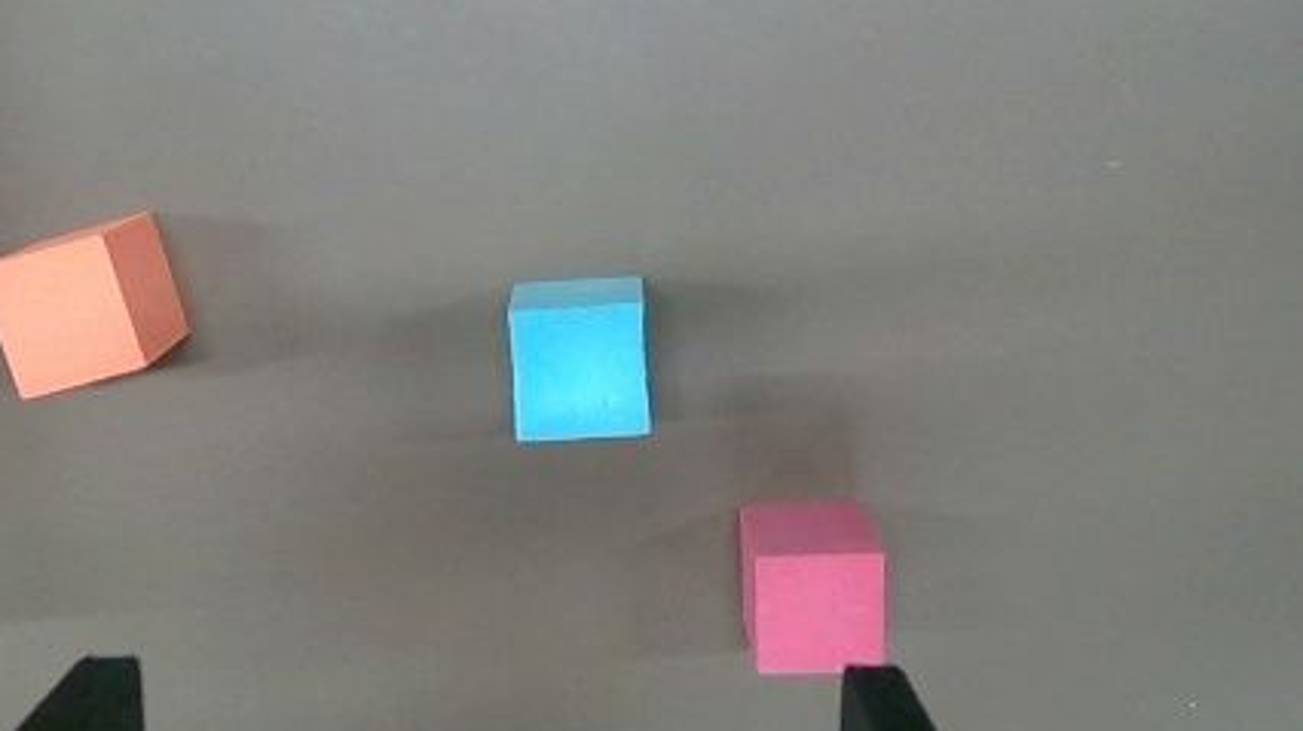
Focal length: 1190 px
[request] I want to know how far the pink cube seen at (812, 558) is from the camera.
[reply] 52.5 centimetres
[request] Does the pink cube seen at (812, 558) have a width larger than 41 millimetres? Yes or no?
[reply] yes
